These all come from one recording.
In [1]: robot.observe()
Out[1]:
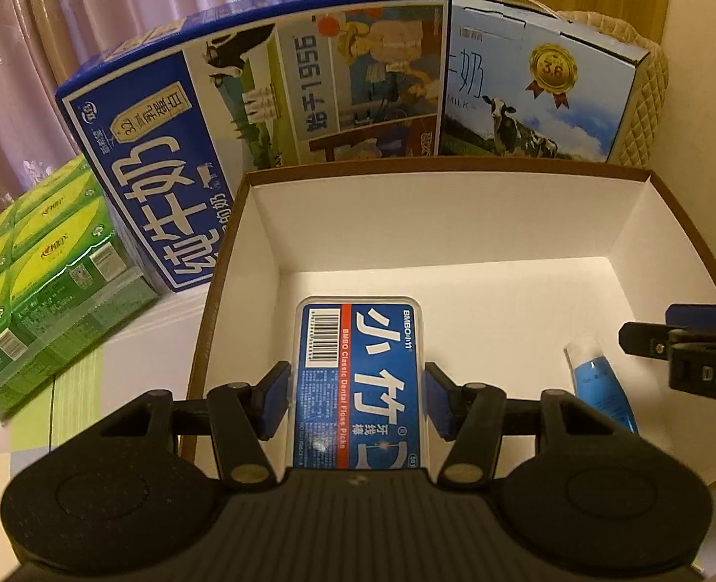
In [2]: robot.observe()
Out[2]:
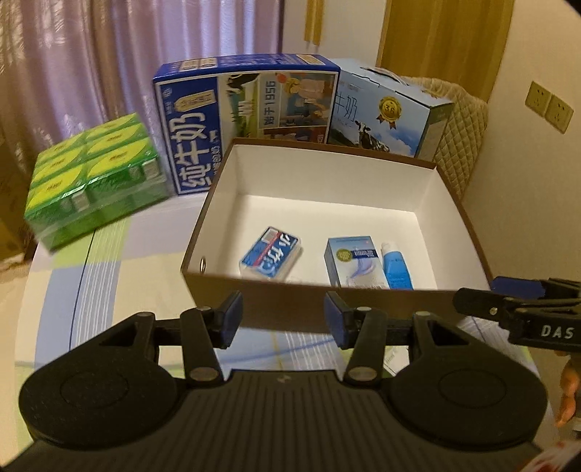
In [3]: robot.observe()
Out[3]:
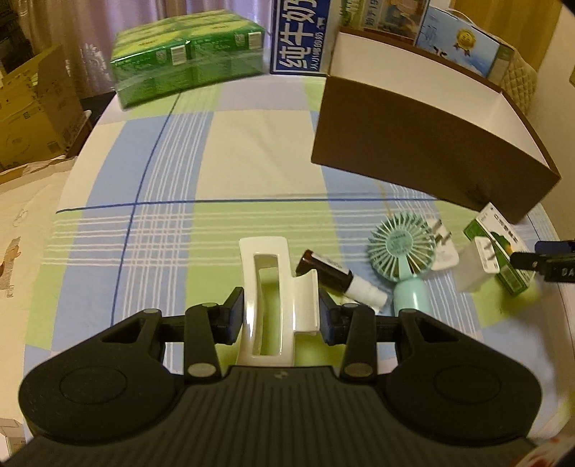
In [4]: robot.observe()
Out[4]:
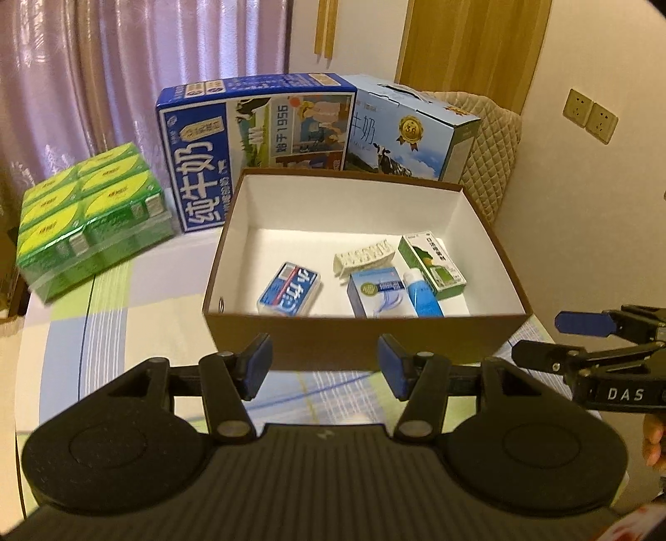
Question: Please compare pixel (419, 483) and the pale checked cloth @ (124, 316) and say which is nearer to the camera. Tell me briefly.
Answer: Pixel (419, 483), I think.

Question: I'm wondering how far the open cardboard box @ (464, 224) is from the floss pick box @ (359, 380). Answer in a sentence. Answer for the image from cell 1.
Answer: That's roughly 19.3 cm.

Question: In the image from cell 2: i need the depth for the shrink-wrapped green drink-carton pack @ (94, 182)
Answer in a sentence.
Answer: The camera is 34.7 cm from the shrink-wrapped green drink-carton pack @ (94, 182).

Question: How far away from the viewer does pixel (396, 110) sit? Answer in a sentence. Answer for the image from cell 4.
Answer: It's about 45.6 cm away.

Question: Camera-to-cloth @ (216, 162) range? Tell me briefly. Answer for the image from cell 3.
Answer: Looks like 31.2 cm.

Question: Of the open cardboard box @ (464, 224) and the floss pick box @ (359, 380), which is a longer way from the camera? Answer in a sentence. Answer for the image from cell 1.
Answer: My answer is the open cardboard box.

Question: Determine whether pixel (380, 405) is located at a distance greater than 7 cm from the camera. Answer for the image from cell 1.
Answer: Yes.

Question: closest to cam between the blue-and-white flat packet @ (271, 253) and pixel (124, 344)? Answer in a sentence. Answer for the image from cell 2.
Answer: Pixel (124, 344) is nearer the lens.

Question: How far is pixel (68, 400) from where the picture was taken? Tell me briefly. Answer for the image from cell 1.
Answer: Looks like 26.1 cm.

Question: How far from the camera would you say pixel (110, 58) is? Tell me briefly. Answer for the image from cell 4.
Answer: Approximately 78.9 cm.

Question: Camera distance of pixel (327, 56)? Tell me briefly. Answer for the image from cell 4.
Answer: Looks like 78.8 cm.

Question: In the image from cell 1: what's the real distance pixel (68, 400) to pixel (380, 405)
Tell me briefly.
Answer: Around 32.3 cm.

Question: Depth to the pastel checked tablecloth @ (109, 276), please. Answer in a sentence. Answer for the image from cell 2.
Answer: The camera is 34.6 cm from the pastel checked tablecloth @ (109, 276).

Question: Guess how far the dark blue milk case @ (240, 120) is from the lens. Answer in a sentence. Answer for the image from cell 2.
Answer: The camera is 39.0 cm from the dark blue milk case @ (240, 120).

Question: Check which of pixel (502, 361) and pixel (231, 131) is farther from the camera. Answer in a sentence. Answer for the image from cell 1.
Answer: Pixel (502, 361) is further away.

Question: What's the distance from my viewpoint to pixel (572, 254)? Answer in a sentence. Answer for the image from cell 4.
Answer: Pixel (572, 254) sits about 72.1 cm away.

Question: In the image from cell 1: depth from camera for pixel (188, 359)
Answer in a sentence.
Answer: I'd estimate 28.8 cm.

